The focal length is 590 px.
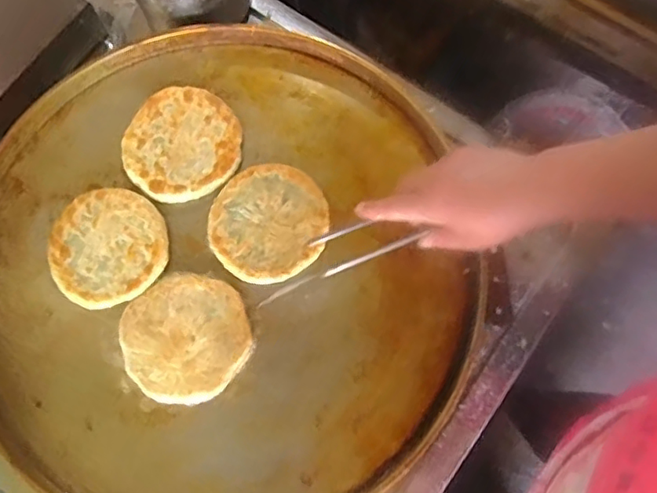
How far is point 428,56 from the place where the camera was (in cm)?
141.7

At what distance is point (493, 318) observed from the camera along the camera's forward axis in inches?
24.16

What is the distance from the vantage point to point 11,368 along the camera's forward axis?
0.568 meters

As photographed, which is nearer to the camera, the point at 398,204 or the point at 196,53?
the point at 398,204

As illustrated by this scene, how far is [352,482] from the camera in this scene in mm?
550

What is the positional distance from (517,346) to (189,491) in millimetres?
355

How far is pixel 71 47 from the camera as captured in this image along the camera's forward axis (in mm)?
670

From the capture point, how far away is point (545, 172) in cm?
45.3

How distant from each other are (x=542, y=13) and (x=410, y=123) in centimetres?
17.0

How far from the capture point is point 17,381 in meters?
0.566

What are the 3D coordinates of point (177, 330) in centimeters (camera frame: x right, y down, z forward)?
(-14.9, 8.3, 57.3)

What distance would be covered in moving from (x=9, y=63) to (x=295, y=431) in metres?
0.503

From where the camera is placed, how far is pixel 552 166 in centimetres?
45.2

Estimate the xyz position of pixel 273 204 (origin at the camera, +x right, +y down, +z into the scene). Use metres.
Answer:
(-0.057, -0.044, 0.607)

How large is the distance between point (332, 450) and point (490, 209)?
268 millimetres

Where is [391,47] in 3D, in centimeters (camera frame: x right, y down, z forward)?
(15.2, -48.4, 143.7)

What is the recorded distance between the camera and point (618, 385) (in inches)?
51.50

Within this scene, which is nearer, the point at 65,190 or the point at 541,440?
the point at 65,190

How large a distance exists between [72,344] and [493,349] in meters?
0.428

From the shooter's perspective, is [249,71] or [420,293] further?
[249,71]

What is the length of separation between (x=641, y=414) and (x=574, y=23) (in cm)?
41.5

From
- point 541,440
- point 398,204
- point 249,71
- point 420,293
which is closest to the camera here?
point 398,204

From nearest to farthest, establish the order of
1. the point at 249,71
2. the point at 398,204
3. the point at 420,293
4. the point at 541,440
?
the point at 398,204 < the point at 420,293 < the point at 249,71 < the point at 541,440
